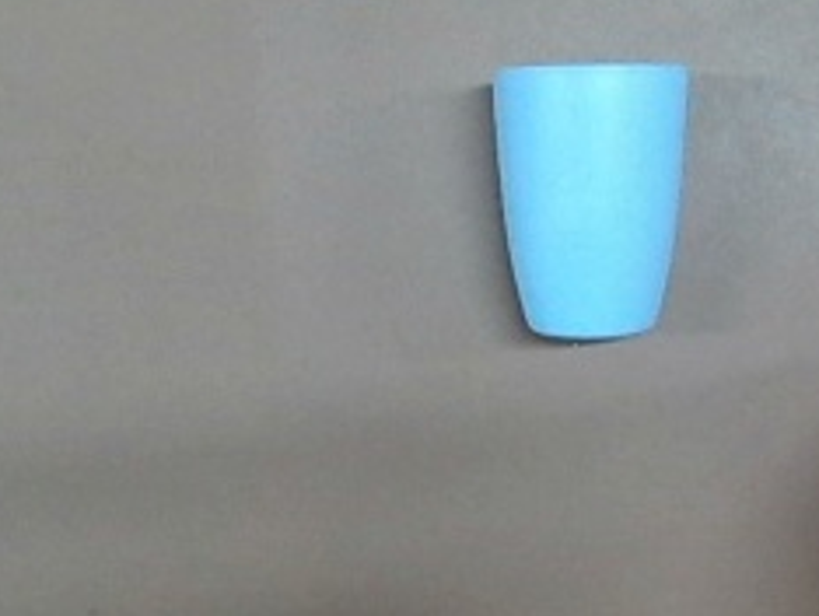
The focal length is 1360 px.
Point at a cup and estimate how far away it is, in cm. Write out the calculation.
Pixel: (586, 134)
Edge pixels: (591, 64), (591, 337)
Apparent size = 337 - 64 = 273 px
True size ≈ 10.9 cm
Depth = focal length × true size / apparent size = 1360 × 10.9 / 273 = 54.3 cm
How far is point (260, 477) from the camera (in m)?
0.60
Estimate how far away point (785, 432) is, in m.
0.60
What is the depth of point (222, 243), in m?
0.59
